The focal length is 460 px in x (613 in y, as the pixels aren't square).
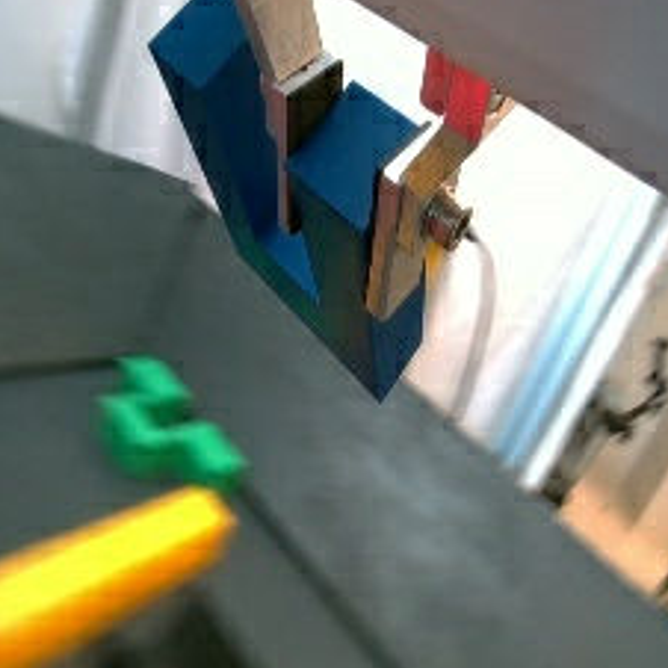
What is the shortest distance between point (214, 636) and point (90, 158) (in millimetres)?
454

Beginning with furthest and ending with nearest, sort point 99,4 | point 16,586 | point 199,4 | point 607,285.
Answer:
point 99,4 → point 607,285 → point 16,586 → point 199,4

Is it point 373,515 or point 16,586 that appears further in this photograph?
point 373,515

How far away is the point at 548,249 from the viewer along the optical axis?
1.851 feet

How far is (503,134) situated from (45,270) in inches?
21.76

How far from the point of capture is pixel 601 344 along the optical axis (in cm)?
53.6

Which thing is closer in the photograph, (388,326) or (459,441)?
(388,326)

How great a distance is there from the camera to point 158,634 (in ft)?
1.117

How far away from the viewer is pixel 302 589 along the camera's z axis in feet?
1.495

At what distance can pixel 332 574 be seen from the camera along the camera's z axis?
1.554 feet

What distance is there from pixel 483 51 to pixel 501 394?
0.562m

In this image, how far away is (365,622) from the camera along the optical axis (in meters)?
0.453

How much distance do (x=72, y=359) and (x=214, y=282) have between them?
0.199 meters

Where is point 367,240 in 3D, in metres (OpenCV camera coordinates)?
(0.009, -0.019, 0.127)

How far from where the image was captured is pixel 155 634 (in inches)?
13.42

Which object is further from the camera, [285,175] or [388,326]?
[388,326]

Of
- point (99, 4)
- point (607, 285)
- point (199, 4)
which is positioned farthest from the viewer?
point (99, 4)

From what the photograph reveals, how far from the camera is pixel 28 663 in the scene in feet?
0.899

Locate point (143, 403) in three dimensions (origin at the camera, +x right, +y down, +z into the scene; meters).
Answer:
(-0.206, 0.056, 0.491)

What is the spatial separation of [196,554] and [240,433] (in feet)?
0.546

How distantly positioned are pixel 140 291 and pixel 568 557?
1.826 feet

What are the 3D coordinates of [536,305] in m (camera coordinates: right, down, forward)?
(0.246, -0.026, 0.571)

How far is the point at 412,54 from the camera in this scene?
1.997 ft
